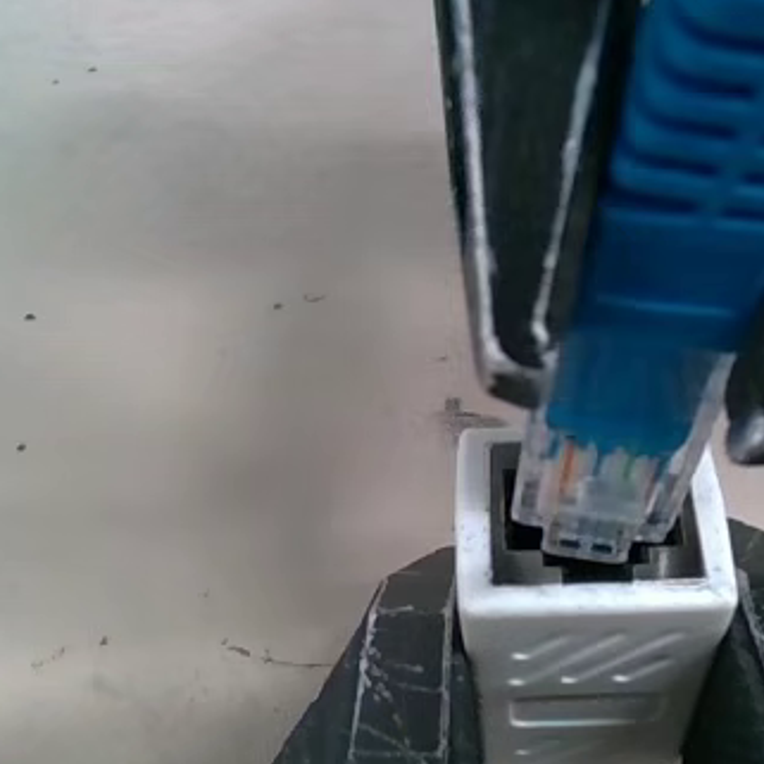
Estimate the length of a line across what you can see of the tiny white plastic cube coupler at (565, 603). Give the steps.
True size ≈ 2.1 cm
Endpoints: (455, 603), (736, 603)
Apparent size = 736 - 455 = 281 px
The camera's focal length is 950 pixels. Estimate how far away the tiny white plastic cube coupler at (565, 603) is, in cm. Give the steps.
Depth = focal length * true size / apparent size = 950 * 2.1 / 281 = 7.1 cm
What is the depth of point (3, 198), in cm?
13.9
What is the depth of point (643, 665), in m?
0.077
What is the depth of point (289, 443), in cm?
11.4
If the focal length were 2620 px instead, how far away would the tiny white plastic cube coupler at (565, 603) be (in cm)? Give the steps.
Depth = focal length * true size / apparent size = 2620 * 2.1 / 281 = 19.6 cm
